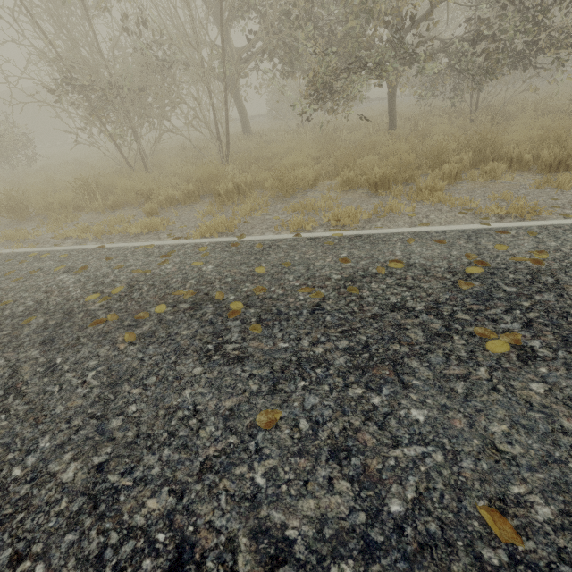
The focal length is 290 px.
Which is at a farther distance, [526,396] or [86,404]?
[86,404]

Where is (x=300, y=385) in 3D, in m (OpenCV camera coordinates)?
(0.09, 0.60, 1.73)

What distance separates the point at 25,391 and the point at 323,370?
2053mm

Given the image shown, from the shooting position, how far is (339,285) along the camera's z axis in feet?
8.66

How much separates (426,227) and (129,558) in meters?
3.90

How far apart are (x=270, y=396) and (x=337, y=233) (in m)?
2.55

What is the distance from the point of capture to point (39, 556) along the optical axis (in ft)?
3.88

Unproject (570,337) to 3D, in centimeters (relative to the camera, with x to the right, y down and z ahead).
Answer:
(179, 32, 179)

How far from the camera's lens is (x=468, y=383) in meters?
1.60

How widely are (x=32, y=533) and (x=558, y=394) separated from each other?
2594 millimetres

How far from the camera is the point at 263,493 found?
127 centimetres

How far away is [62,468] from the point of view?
4.87 feet

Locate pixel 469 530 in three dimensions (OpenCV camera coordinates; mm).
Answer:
(697, 928, 1086)

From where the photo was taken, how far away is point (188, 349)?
2125 mm

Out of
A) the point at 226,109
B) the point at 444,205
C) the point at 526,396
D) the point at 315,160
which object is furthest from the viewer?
the point at 226,109

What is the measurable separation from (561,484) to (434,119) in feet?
40.5

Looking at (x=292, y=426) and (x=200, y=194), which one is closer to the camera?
(x=292, y=426)

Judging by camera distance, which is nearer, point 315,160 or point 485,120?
point 315,160

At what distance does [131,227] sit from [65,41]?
8556 millimetres

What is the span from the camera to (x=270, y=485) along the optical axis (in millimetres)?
1298

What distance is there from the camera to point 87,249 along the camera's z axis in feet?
14.5

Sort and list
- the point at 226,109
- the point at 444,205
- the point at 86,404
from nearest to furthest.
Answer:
the point at 86,404, the point at 444,205, the point at 226,109

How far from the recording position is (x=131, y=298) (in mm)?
2906
